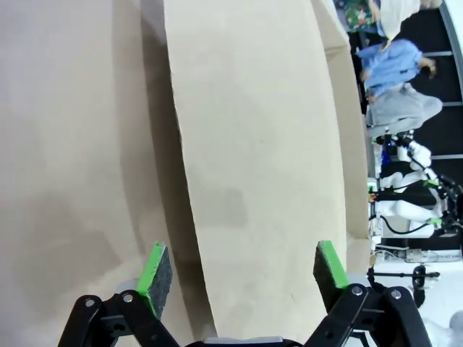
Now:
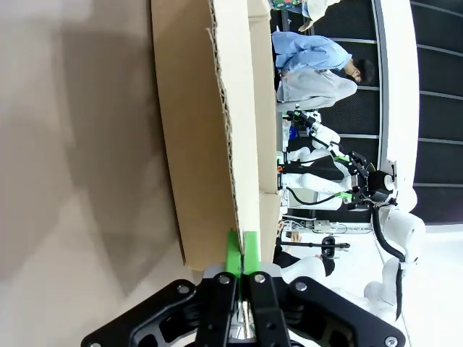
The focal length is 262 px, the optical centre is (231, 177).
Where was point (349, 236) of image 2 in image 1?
[439, 264]
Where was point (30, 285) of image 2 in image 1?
hidden
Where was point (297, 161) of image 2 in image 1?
[390, 188]
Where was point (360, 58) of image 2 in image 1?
[440, 73]
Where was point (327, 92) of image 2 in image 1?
[414, 113]
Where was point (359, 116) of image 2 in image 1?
[446, 135]
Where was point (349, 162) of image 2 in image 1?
[439, 186]
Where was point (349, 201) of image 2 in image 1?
[439, 226]
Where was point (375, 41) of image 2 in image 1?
[451, 52]
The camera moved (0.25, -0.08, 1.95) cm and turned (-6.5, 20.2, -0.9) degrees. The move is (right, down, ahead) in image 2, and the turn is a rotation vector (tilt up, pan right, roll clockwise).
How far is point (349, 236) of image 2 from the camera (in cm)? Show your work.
Same point in image 1: (439, 264)
Lens distortion: too large to triangulate
Depth: about 478.2 cm
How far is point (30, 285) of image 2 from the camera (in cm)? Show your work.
Same point in image 1: hidden, so can't triangulate
Depth: about 10.9 cm
